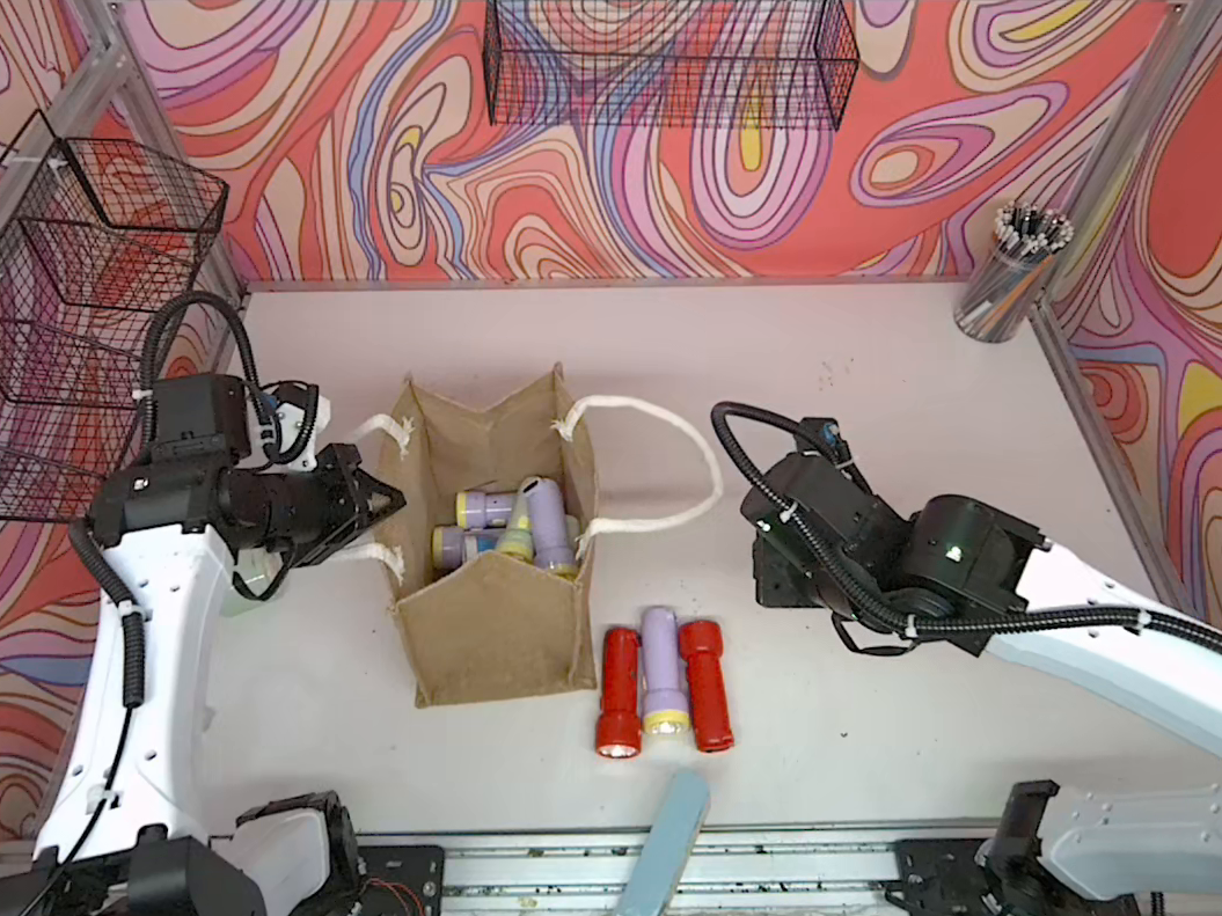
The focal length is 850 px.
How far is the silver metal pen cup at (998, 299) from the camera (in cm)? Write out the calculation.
Endpoints: (974, 340), (1023, 258)
True size ~ 12.8 cm
Apparent size = sqrt((1023 - 974)**2 + (340 - 258)**2) = 96 px
Distance from the camera = focal length * true size / apparent size = 850 * 12.8 / 96 = 113.3 cm
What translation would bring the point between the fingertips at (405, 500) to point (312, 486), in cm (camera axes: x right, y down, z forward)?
-5.1, -2.6, -9.8
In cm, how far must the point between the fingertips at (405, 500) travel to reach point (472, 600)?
11.6
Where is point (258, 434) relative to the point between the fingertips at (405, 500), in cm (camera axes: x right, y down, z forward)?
-10.4, -6.5, -7.1
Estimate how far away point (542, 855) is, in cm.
78.5
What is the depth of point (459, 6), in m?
0.957
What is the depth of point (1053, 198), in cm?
116.2
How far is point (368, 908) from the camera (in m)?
0.736
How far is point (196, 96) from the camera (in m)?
1.017
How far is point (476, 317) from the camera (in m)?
1.315
